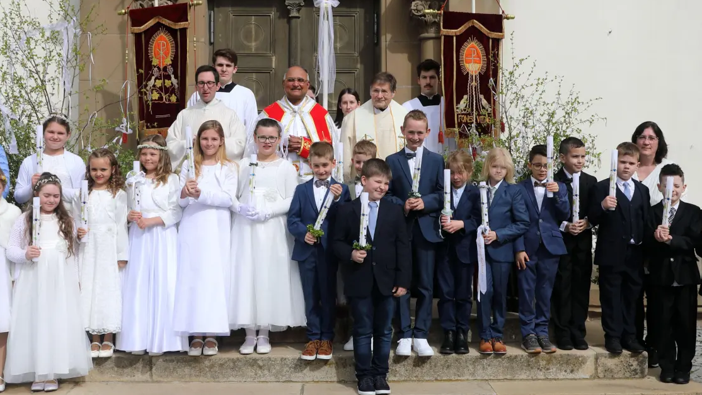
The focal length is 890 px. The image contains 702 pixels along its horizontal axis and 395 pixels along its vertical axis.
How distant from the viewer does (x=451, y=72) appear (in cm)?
798

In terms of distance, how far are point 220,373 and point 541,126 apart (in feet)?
13.5

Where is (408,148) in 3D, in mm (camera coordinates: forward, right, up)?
(5970, 383, 326)

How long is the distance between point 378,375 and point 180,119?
8.89ft

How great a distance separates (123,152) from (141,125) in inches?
18.1

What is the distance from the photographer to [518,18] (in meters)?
8.58

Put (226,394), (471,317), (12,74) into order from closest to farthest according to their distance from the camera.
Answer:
(226,394) < (471,317) < (12,74)

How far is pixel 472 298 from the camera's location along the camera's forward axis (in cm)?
592

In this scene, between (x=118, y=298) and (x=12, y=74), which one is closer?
(x=118, y=298)

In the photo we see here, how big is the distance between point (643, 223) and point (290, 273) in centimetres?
231

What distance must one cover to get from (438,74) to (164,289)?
346cm

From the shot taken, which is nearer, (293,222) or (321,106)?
(293,222)

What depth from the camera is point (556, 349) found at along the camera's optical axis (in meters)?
5.77

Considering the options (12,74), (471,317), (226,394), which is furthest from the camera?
(12,74)

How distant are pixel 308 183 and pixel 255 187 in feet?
1.36

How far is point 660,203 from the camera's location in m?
5.92

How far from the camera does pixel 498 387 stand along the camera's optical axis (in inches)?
215

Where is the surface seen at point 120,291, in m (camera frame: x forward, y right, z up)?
(5.70, -1.48, -0.60)

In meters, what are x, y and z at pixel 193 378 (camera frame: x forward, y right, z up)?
(5.63, -1.00, -1.15)

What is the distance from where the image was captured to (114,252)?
5.70 m

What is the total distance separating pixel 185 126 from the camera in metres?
6.74

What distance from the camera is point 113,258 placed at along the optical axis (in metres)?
5.70

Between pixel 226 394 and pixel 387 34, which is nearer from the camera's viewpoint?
pixel 226 394
